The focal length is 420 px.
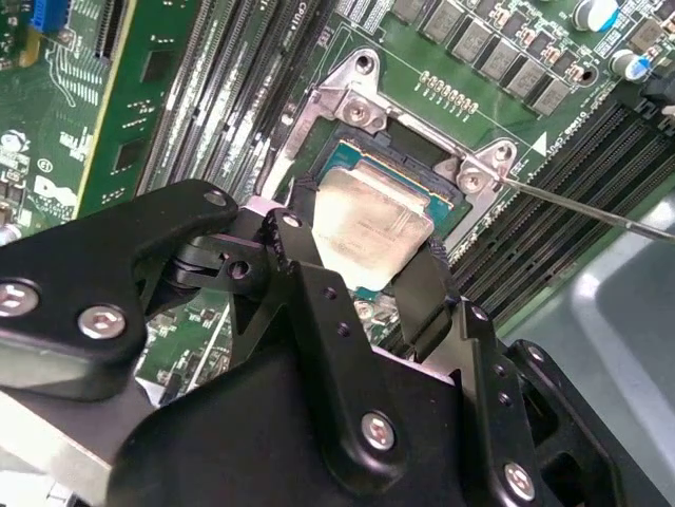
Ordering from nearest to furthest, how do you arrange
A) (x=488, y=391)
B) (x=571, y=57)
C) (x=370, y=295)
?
(x=488, y=391)
(x=571, y=57)
(x=370, y=295)

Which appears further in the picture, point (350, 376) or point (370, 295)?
point (370, 295)

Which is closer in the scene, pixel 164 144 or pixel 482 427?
pixel 482 427

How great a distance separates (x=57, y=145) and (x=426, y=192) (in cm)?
13.1

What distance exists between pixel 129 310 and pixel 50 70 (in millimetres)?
113

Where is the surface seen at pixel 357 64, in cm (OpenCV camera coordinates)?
(0.7, -5.8, 12.9)

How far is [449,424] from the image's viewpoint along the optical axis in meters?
0.080

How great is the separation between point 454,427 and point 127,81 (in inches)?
4.40

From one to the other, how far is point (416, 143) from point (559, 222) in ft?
0.212

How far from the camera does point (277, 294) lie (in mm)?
93

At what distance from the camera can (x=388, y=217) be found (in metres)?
0.141

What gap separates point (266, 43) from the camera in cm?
12.5

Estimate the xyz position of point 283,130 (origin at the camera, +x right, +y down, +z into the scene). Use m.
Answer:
(-0.017, -0.041, 0.140)

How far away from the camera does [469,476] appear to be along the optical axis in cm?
6.8

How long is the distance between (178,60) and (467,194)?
103 mm

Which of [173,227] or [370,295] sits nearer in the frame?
[173,227]

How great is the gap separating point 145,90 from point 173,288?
0.195ft

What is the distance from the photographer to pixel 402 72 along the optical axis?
0.425ft

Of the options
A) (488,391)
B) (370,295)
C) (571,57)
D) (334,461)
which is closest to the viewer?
(334,461)

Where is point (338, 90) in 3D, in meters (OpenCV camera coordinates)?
(0.001, -0.051, 0.132)

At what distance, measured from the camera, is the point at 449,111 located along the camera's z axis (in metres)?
0.136

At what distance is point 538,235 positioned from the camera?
0.160 meters

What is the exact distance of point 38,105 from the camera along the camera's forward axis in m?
0.139
